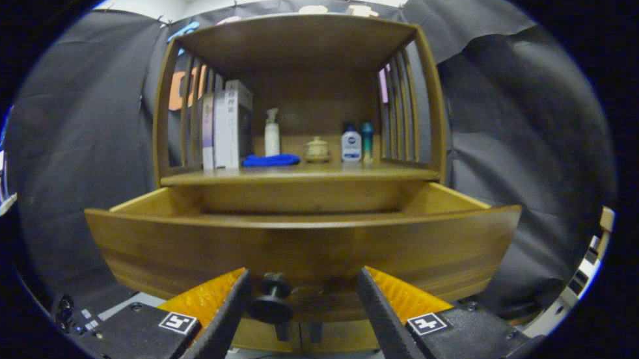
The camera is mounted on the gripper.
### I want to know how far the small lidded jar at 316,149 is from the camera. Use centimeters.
59.8

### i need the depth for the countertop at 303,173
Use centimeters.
34.5

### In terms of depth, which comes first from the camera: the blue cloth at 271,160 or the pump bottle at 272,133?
blue cloth

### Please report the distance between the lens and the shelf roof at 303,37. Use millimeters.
398

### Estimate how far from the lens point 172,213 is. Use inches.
12.5

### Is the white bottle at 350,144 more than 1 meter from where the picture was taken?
Nope.

